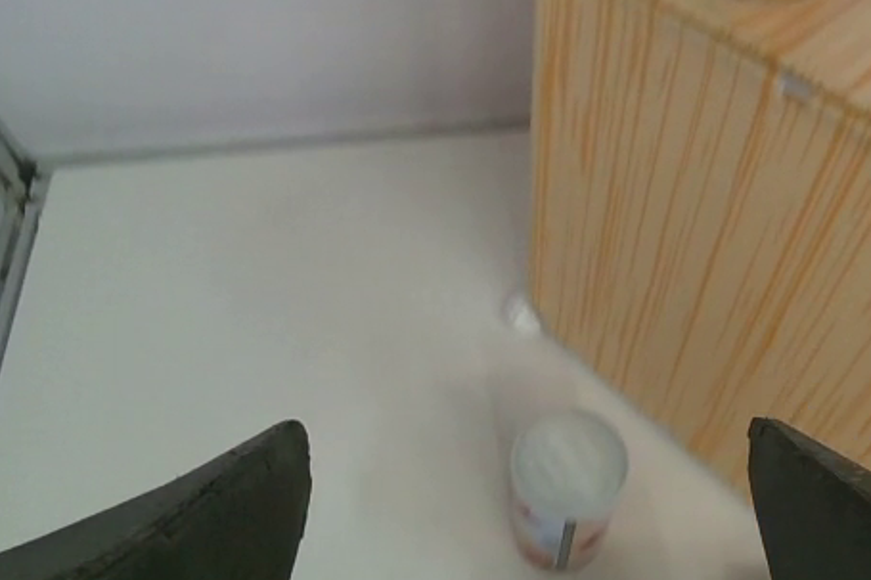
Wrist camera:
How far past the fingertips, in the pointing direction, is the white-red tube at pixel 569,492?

12.1 cm or so.

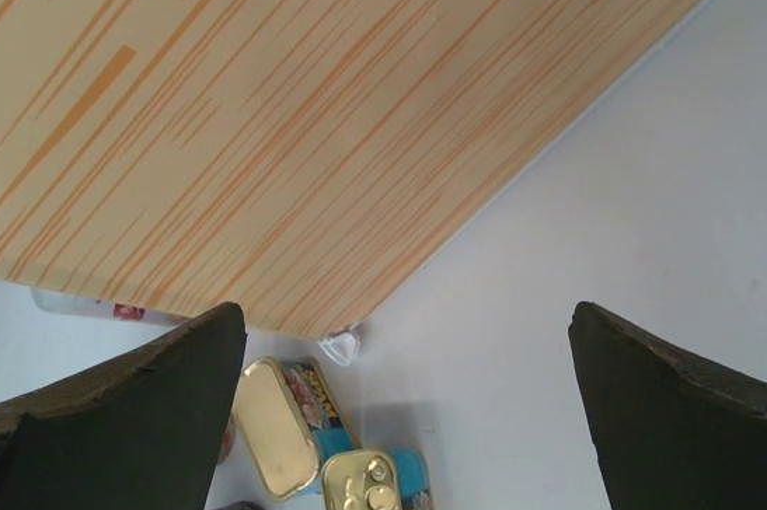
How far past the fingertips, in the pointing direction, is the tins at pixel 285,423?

6.1 cm or so.

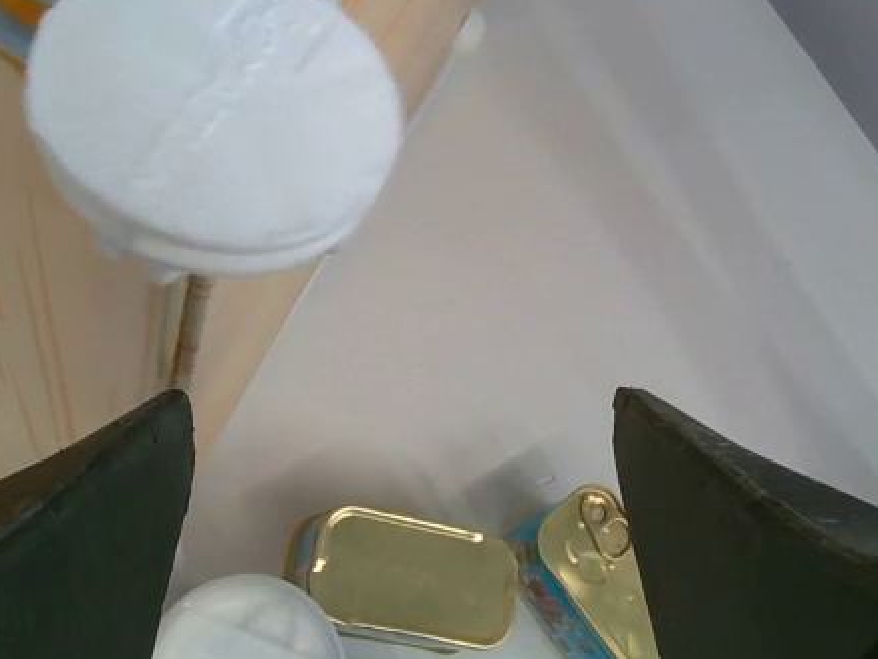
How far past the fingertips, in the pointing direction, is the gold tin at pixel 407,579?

4.9 cm or so.

